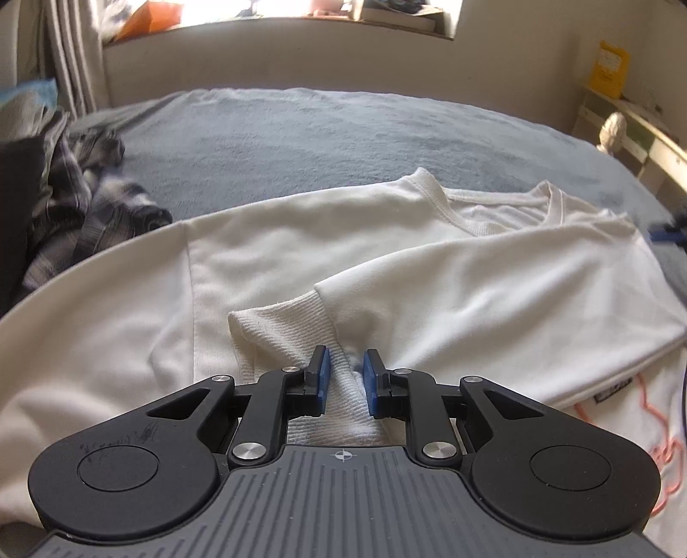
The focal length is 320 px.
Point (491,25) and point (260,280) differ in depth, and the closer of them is point (260,280).
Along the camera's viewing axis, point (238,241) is 0.207m out.
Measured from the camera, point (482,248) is 0.217m away.
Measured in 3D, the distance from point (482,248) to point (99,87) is 1.324m.
